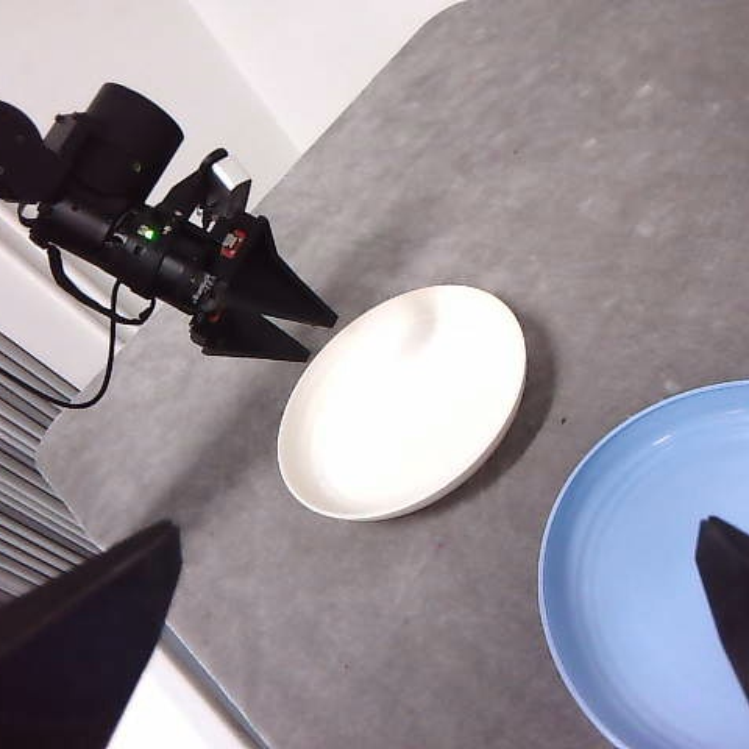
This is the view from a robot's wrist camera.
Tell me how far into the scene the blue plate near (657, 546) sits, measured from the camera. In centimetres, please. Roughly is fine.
By my estimate, the blue plate near (657, 546) is 36 centimeters from the camera.
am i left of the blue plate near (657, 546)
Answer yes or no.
yes
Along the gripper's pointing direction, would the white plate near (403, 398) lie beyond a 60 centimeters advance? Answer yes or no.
no
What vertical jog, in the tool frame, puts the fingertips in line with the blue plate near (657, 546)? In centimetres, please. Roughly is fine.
The up/down offset of the blue plate near (657, 546) from the tool axis, in gripper coordinates, is 14 centimeters down.
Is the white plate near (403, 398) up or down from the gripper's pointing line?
For pointing at the white plate near (403, 398), the required vertical shift in the gripper's frame is down.
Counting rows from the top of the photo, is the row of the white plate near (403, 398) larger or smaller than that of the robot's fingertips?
The row number is smaller for the white plate near (403, 398).
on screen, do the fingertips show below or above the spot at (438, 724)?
In the shot, the fingertips are above the spot at (438, 724).
